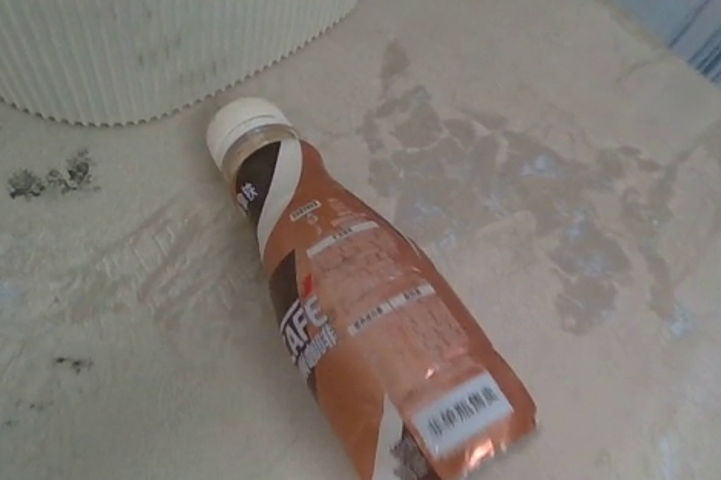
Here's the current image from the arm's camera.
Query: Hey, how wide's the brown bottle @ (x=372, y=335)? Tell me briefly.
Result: Approximately 5.3 cm.
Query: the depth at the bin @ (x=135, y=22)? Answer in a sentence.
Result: It's roughly 19.4 cm from the lens.
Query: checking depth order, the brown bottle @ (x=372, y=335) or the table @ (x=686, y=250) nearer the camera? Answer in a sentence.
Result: The brown bottle is in front.
